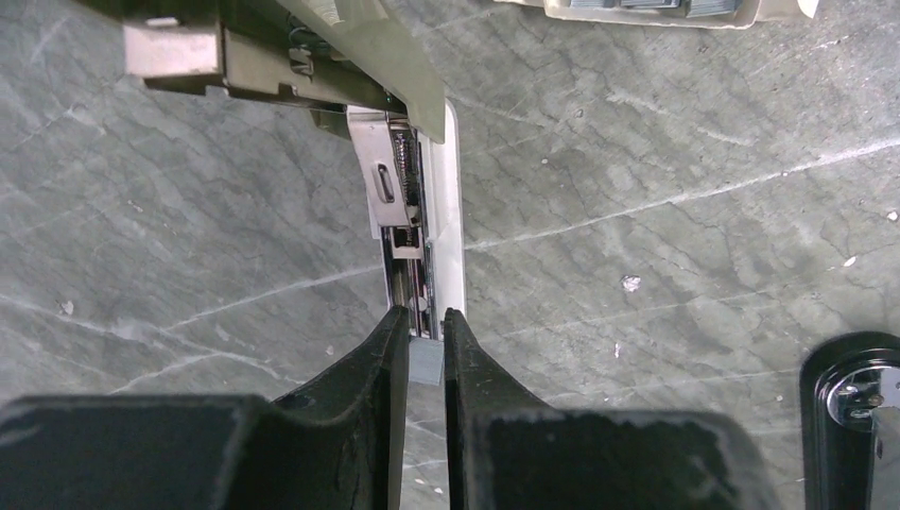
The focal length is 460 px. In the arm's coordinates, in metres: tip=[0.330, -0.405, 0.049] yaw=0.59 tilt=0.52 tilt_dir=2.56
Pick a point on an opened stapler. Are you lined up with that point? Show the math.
Opened stapler: pixel (454, 191)
Going straight down, the gripper lands at: (442, 287)
Gap right in the image ≈ 0.003 m
Gap up in the image ≈ 0.033 m
Image right, in the arm's axes = (cos(yaw), sin(yaw)) = (cos(0.59), sin(0.59)) = (0.831, 0.556)
Image up, in the arm's axes = (-sin(yaw), cos(yaw)) = (-0.556, 0.831)
Move = gap right · image right + gap up · image up = 0.003 · (0.831, 0.556) + 0.033 · (-0.556, 0.831) = (-0.016, 0.029) m
Goal = tip + move = (0.330, -0.405) + (-0.016, 0.029) = (0.314, -0.376) m
Distance to move = √((-0.016)² + 0.029²) = 0.033 m
Lined up (within 0.02 m)? 0.033 ≥ 0.02, so no
